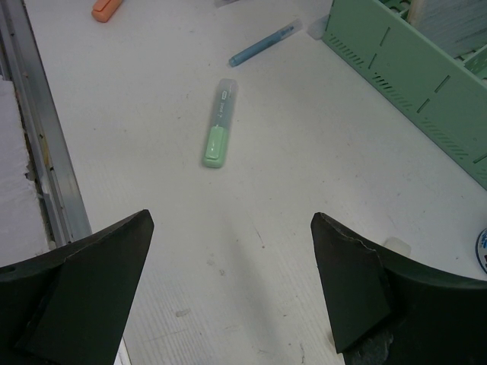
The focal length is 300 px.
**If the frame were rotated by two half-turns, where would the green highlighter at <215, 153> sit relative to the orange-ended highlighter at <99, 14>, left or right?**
right

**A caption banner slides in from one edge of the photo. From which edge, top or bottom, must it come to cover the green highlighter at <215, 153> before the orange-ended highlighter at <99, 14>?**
bottom

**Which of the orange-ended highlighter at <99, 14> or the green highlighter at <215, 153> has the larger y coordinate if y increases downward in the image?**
the green highlighter

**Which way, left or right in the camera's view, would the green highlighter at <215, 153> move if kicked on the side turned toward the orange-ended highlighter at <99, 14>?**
right

